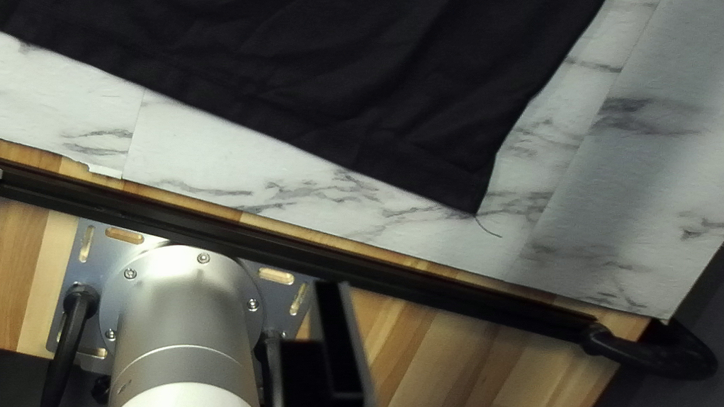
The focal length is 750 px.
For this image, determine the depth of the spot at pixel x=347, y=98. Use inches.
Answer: 17.2in.
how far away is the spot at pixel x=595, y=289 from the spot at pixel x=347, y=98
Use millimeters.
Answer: 225mm.
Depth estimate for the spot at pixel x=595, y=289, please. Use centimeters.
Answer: 53.5cm.
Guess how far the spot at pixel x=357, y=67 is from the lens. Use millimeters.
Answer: 432mm.
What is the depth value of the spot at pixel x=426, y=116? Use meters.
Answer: 0.453m.
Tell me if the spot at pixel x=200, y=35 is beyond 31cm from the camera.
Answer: Yes.
